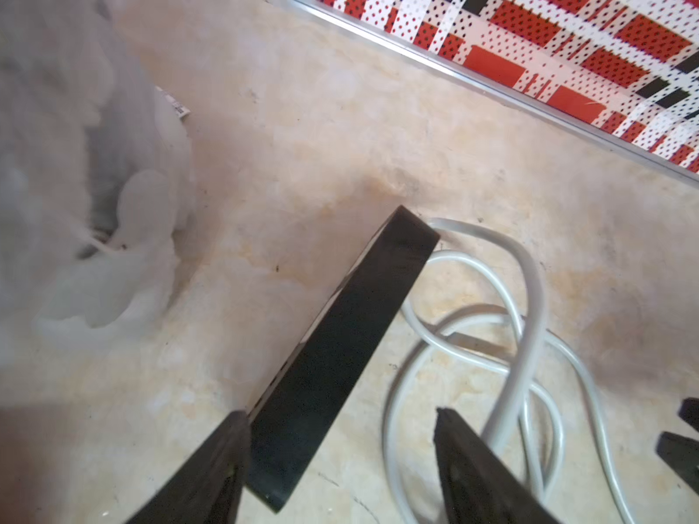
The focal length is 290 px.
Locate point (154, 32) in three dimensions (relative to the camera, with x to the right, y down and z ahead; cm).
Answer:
(-14.8, -16.2, 21.6)

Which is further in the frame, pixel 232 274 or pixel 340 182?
pixel 340 182

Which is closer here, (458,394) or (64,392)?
(64,392)

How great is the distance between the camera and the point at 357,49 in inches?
10.60

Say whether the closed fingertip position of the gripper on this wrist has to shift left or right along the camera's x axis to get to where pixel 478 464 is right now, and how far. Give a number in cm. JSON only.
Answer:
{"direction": "right", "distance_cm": 3.4}

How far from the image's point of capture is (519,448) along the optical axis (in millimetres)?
216

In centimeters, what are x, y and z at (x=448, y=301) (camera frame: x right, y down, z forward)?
(7.5, 2.8, 22.9)

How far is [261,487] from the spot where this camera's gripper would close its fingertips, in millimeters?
62

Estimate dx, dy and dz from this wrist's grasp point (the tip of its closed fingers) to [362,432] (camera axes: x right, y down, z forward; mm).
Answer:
(11, 51, 92)

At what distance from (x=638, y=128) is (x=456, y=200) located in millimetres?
310

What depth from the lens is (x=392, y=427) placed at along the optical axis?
0.19m

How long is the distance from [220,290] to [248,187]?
0.07 metres

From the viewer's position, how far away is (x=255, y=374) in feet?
0.58

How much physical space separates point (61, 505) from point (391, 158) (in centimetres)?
28.1

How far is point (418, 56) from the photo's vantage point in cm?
29.3

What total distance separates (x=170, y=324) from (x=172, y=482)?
12.5 cm

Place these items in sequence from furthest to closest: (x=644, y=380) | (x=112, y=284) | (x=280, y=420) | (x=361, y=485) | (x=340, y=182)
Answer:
(x=644, y=380), (x=340, y=182), (x=361, y=485), (x=280, y=420), (x=112, y=284)

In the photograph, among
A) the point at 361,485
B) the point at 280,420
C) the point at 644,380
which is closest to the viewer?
the point at 280,420

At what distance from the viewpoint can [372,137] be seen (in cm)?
24.8

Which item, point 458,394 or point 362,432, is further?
point 458,394

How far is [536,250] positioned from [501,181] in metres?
0.07

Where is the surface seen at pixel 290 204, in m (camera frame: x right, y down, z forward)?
(-0.043, -0.039, 0.212)

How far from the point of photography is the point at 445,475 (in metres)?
0.09

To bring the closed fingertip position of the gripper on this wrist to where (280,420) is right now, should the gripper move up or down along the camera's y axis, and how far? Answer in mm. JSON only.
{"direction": "down", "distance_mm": 18}

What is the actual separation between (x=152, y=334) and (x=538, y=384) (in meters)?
0.27

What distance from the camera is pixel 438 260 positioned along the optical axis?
23.5cm

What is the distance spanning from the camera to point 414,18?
308 millimetres
